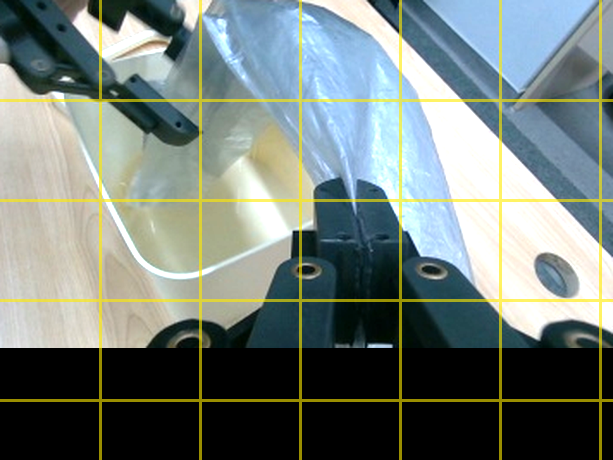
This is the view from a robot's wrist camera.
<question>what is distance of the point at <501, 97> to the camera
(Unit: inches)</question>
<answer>~61.0 in</answer>
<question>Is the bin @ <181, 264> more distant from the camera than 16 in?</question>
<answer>No</answer>
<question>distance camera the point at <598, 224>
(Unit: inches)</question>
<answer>~48.8 in</answer>
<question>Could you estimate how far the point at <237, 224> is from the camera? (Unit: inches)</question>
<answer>~13.7 in</answer>
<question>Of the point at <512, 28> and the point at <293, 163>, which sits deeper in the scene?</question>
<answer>The point at <512, 28></answer>
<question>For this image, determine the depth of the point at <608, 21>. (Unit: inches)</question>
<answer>~47.3 in</answer>
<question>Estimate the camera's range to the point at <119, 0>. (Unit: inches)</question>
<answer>~7.7 in</answer>
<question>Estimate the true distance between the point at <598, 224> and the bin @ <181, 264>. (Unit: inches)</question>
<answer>~56.5 in</answer>
